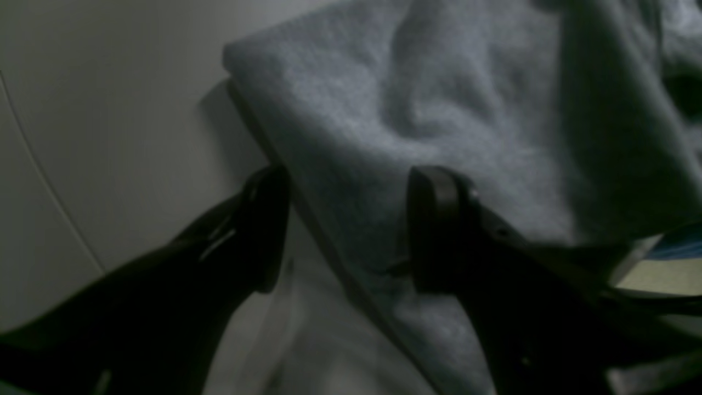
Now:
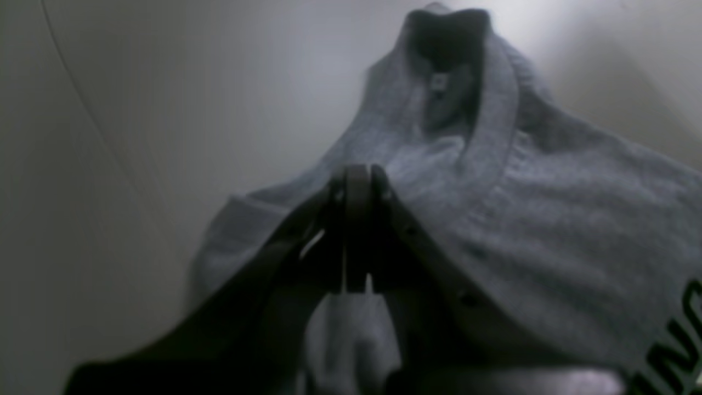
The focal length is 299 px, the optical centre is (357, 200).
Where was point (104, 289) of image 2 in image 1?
out of view
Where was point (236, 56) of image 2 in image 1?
out of view
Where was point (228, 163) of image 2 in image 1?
out of view
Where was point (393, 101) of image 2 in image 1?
out of view
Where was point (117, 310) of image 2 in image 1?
out of view
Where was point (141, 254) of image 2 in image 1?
out of view
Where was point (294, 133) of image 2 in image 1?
out of view
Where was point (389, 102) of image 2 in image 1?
out of view
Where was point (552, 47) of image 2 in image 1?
out of view
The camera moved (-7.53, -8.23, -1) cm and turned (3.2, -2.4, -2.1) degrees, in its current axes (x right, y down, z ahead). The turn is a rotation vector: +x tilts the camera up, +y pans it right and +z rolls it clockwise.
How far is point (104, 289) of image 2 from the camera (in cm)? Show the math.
Same point in image 1: out of view, so can't triangulate
Estimated depth ≈ 14.1 cm
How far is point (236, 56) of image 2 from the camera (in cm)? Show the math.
Same point in image 1: out of view, so can't triangulate
Estimated depth ≈ 16.6 cm
